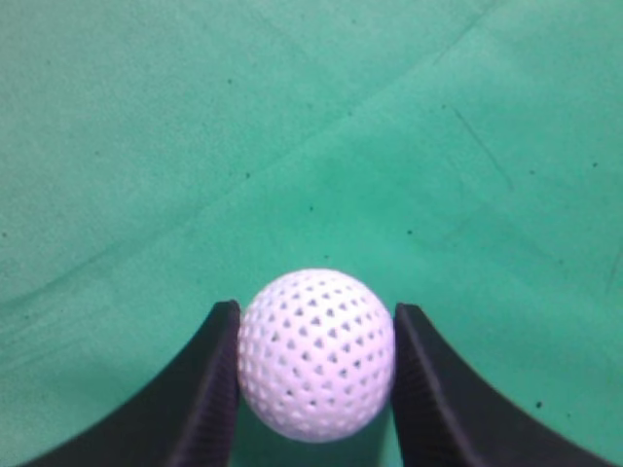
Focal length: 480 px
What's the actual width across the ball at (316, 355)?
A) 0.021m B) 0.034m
B
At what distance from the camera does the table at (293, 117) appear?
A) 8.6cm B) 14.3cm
B
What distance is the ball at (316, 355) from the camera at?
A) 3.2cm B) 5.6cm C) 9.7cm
C
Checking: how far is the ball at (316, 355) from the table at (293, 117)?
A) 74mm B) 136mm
A
